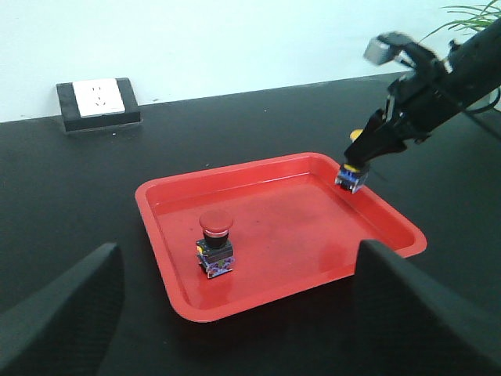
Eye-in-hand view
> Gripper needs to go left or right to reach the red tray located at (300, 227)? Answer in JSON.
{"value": "right"}
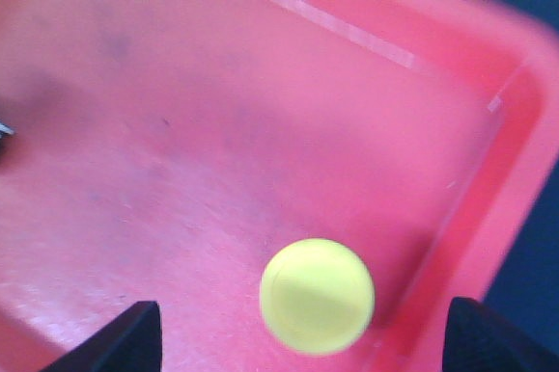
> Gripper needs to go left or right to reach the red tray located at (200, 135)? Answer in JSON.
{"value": "left"}
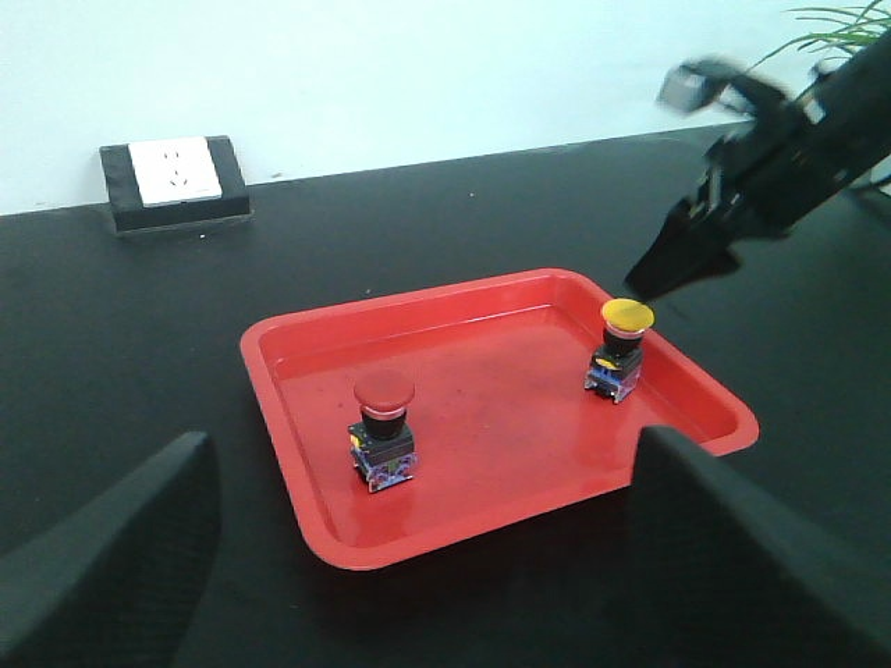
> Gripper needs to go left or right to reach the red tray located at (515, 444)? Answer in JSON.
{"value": "right"}
